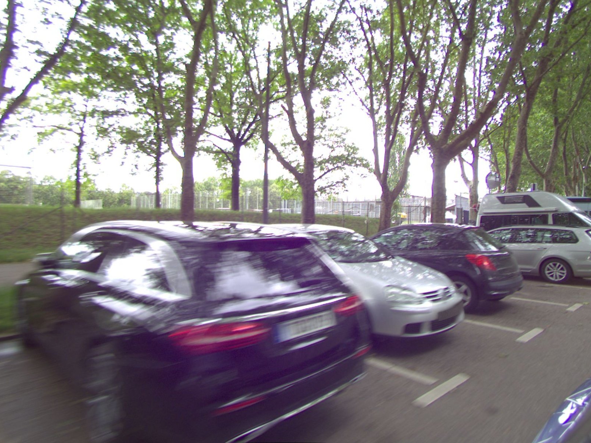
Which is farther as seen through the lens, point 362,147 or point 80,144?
point 362,147

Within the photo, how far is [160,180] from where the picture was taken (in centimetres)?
2327

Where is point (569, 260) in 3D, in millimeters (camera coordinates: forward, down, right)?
(9216, 927, 6684)

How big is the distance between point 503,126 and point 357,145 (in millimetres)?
14000

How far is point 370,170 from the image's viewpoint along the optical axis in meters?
34.2

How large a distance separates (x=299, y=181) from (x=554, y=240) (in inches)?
456

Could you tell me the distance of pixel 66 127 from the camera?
24714 millimetres

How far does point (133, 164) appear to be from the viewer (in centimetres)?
2643

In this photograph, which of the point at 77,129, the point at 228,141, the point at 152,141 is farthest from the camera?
the point at 228,141

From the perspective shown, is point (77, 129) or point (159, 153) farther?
point (77, 129)

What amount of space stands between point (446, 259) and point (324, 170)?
28621mm

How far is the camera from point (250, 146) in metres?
33.1

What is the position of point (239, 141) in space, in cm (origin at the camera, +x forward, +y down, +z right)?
(3062, -647, -468)

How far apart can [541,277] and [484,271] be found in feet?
17.5

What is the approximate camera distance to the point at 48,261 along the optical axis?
3790 mm

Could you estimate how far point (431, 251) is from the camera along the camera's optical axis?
22.0 ft

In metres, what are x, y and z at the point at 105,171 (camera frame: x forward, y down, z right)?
(26.99, -3.65, -14.23)

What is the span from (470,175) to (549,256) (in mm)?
26236

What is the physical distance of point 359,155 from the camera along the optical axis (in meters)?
32.6

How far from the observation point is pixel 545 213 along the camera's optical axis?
45.8 ft

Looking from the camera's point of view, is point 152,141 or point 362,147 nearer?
point 152,141

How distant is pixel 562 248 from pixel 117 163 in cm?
2516

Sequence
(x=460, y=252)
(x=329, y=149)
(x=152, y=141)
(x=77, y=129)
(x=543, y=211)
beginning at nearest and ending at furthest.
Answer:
(x=460, y=252)
(x=543, y=211)
(x=152, y=141)
(x=77, y=129)
(x=329, y=149)
